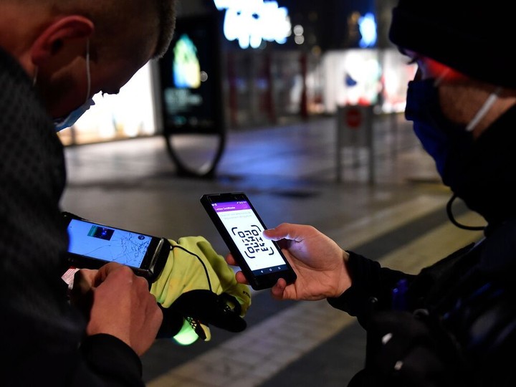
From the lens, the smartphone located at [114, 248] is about 131.5 cm away.
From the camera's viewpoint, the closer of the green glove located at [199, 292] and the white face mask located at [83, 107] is the white face mask.
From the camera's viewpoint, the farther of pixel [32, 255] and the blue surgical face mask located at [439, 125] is the blue surgical face mask located at [439, 125].
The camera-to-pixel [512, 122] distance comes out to 108.5 cm.
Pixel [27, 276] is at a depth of 92.7 cm.
